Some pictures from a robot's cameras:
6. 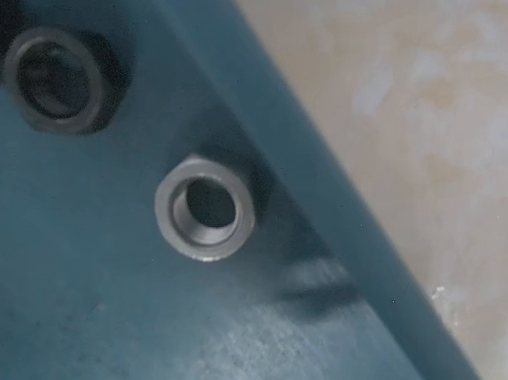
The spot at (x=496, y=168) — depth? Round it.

about 10 cm

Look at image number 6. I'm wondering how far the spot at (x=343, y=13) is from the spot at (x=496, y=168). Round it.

about 5 cm

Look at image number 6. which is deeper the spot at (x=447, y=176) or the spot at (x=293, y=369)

the spot at (x=293, y=369)

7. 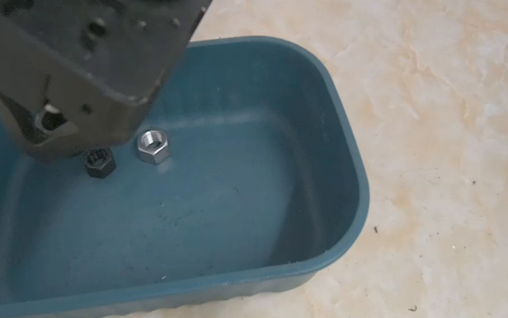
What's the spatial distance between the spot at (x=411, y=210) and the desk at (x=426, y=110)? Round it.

about 9 cm

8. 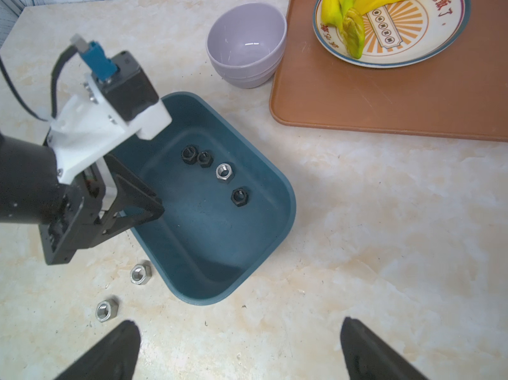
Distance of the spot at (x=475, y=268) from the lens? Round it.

about 23 cm

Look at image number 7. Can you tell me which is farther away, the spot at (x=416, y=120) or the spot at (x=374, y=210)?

the spot at (x=416, y=120)

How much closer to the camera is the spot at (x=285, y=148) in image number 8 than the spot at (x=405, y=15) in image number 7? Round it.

8 cm

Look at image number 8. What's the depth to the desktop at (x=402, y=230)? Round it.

about 26 cm

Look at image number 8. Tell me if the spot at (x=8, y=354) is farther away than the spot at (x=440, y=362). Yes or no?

yes

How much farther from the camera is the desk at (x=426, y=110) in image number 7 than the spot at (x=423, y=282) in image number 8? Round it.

9 cm

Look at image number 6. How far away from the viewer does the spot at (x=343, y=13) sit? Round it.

about 10 cm

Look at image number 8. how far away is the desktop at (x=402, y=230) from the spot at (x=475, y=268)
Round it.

about 7 cm

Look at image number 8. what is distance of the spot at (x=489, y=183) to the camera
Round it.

about 26 cm

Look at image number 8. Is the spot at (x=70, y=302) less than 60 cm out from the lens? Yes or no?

yes

